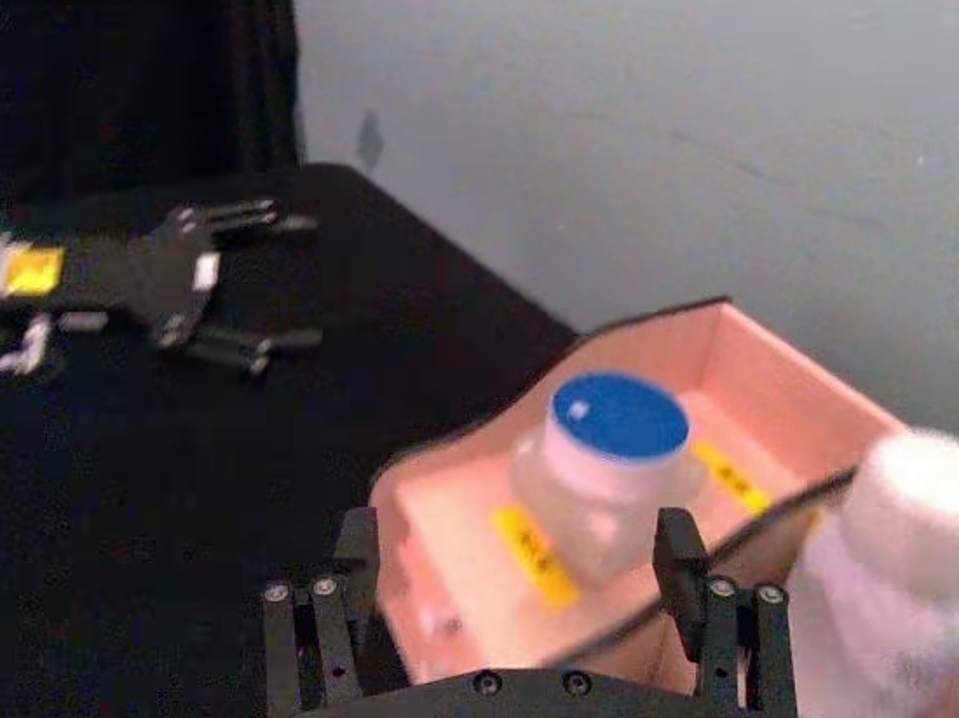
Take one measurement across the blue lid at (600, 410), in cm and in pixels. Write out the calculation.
Actual span ≈ 5.1 cm
Opposite edges: (553, 396), (687, 436)
Apparent span = sqrt((687 - 553)^2 + (436 - 396)^2) = 140 px
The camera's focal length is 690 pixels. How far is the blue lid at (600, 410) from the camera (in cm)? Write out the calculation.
Depth = focal length * actual span / apparent span = 690 * 5.1 / 140 = 25.1 cm
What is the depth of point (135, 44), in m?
0.820
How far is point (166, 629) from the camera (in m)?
0.323
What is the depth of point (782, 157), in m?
0.372
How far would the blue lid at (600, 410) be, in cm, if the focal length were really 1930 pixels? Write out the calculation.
Depth = focal length * actual span / apparent span = 1930 * 5.1 / 140 = 70.3 cm
